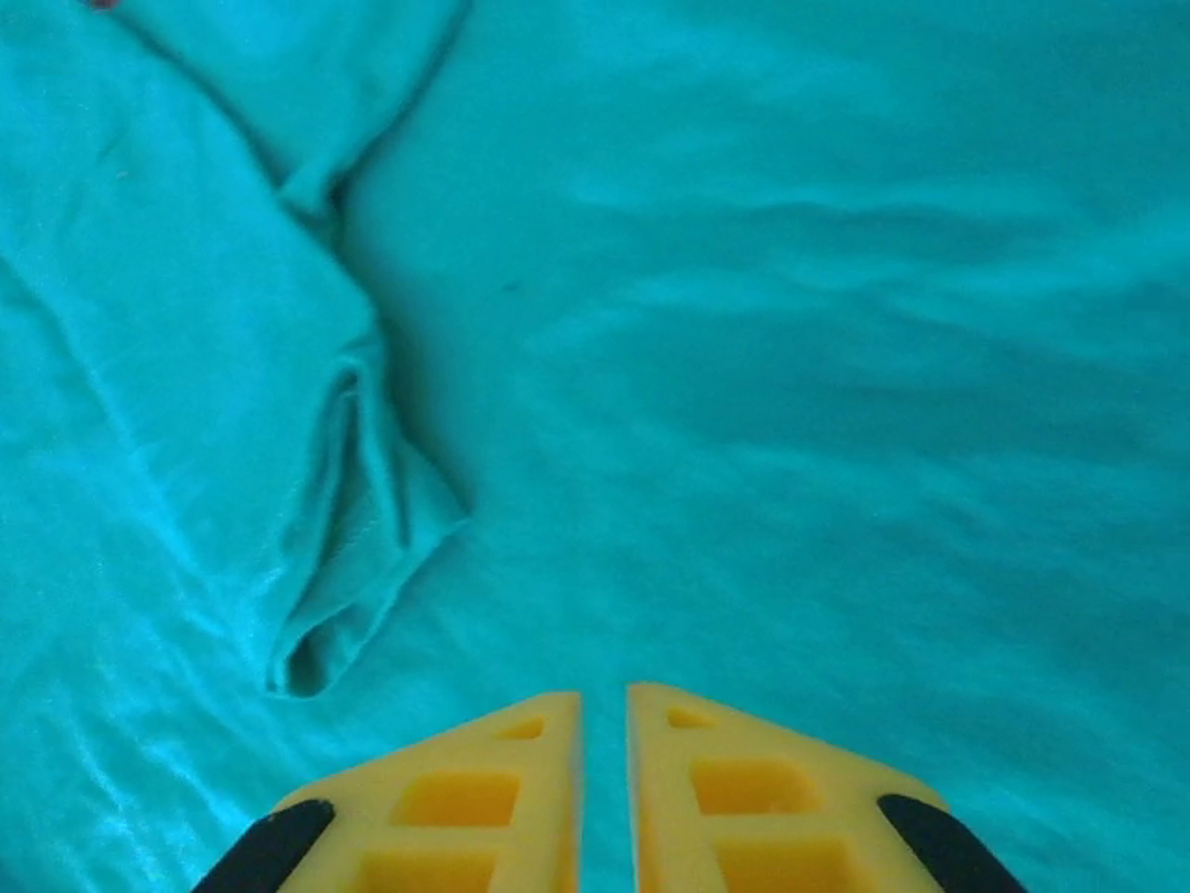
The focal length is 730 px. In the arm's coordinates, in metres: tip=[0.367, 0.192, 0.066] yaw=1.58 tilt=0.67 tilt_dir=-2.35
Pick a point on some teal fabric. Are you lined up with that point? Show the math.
Teal fabric: at (774, 311)
Spot straight below the gripper: (726, 640)
Error right in the picture ≈ 0.011 m
Error up in the picture ≈ 0.059 m
Picture right, in the arm's axes = (cos(yaw), sin(yaw)) = (cos(1.58), sin(1.58)) = (-0.009, 1.000)
Picture up, in the arm's axes = (-sin(yaw), cos(yaw)) = (-1.000, -0.009)
Move = error right × picture right + error up × picture up = 0.011 × (-0.009, 1.000) + 0.059 × (-1.000, -0.009) = (-0.059, 0.010) m
Target = tip + move = (0.367, 0.192) + (-0.059, 0.010) = (0.308, 0.202) m
Length of the move = √((-0.059)² + 0.010²) = 0.060 m
Lined up (within 0.02 m)? 0.060 ≥ 0.02, so no
